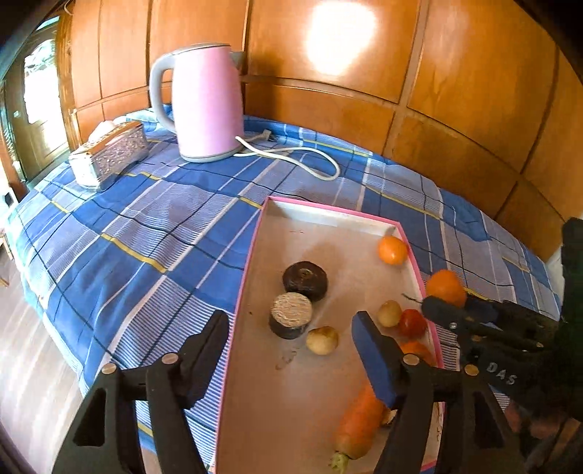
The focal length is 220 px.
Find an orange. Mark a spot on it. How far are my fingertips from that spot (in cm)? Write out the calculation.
Where the fingertips would meet: pixel (289, 312), depth ≈ 13.1 cm
Orange: pixel (392, 250), depth ≈ 25.1 cm
Ahead = object depth - fingertip depth = 25.1 - 13.1 = 12.0 cm
Right of the fingertips ≈ 12.4 cm
Down from the fingertips ≈ -3.9 cm
Total distance = √(ahead² + right² + down²) = √(12.0² + 12.4² + (-3.9)²) = 17.7 cm
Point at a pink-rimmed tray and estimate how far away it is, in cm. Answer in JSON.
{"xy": [251, 255], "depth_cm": 21.3}
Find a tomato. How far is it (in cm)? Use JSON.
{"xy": [412, 323], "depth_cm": 19.1}
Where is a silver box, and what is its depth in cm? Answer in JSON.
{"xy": [109, 155], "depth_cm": 30.8}
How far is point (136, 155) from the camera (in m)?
0.381
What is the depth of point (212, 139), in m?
0.366
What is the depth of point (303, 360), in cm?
17.6
